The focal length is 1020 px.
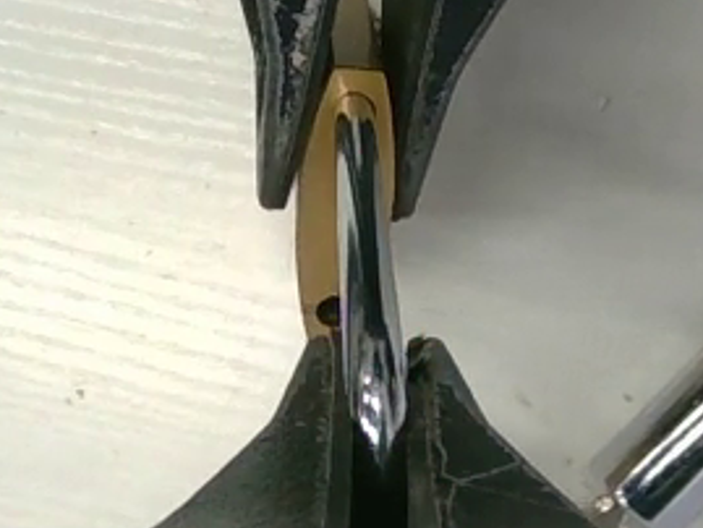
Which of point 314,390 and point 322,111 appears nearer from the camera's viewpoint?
point 314,390

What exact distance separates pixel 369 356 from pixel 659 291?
138 mm

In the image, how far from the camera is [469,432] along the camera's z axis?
0.343 feet

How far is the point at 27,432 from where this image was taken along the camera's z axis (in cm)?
25.0

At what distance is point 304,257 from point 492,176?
0.067 meters

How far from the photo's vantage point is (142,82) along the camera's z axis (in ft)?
0.787

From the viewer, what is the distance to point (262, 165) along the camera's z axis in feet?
0.620

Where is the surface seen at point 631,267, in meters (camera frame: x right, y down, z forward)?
(0.066, 0.001, 0.236)

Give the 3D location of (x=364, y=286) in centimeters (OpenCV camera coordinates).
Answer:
(0.2, 0.3, 12.3)

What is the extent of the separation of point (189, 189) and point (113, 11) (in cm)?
4.5

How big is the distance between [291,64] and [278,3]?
0.012 m

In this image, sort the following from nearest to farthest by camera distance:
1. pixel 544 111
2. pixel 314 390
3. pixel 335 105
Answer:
pixel 314 390 → pixel 335 105 → pixel 544 111

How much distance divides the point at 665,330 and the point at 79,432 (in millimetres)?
141

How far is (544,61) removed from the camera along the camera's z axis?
0.765 ft

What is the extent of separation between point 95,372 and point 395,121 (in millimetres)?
111

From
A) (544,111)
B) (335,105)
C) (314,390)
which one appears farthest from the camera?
(544,111)

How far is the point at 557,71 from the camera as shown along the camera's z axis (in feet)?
0.765

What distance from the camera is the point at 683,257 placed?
9.27 inches

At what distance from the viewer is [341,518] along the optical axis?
8.4 cm

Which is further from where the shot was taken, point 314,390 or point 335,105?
point 335,105

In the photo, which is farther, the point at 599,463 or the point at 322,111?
the point at 599,463

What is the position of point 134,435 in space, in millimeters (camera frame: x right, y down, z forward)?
(-52, 41, 248)

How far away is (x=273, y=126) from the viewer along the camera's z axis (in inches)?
7.00
